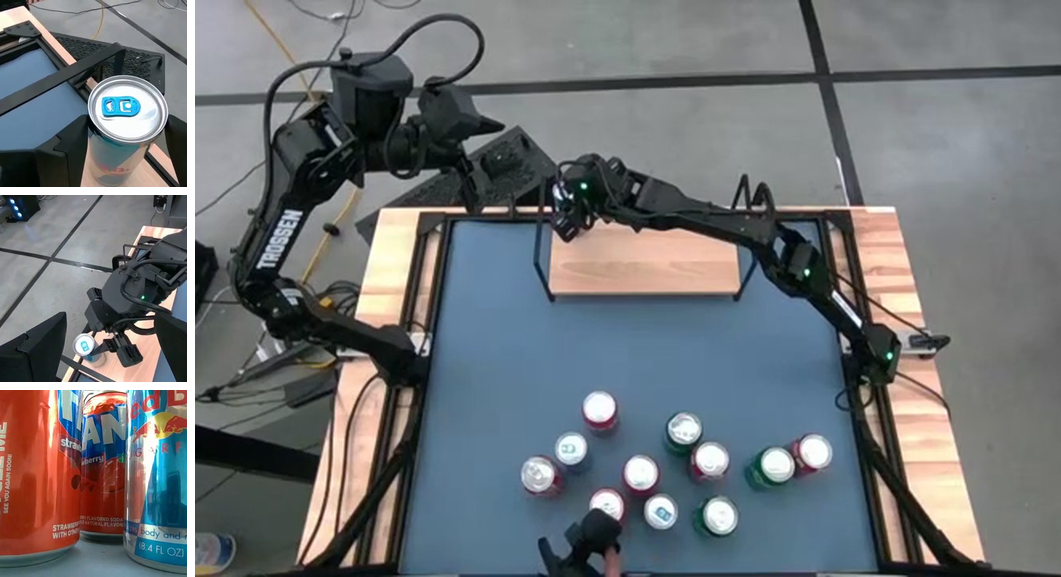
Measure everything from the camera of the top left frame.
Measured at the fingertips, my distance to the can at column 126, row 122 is 11 millimeters.
